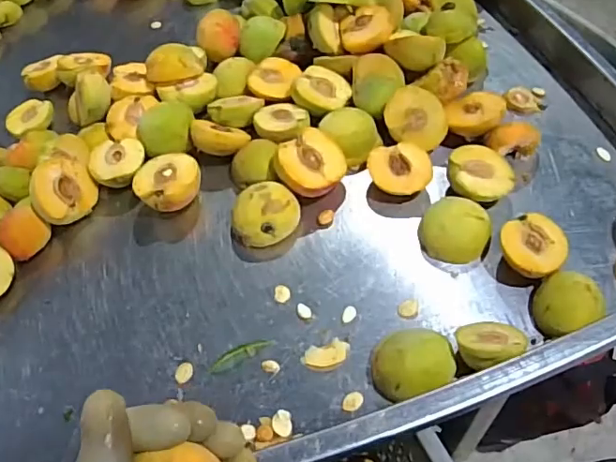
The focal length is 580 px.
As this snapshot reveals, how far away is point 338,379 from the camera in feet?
1.452

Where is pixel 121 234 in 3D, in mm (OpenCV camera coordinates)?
(-183, 1, 551)

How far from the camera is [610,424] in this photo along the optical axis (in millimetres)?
780

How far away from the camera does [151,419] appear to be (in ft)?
0.877

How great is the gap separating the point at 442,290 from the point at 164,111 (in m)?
0.334

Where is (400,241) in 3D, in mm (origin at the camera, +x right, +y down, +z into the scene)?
(84, 9, 519)

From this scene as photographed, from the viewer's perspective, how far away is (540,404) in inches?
25.15

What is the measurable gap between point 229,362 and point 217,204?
17.0 cm

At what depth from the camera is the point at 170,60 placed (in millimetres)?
613

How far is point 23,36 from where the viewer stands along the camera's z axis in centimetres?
89.3

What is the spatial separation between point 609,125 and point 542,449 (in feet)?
1.582

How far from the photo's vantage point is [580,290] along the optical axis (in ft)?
1.423

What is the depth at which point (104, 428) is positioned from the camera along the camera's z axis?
256mm

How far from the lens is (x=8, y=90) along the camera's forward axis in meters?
0.752

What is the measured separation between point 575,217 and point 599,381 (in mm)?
225

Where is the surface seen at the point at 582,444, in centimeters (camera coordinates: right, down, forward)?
(42.9, 30.7, 76.5)
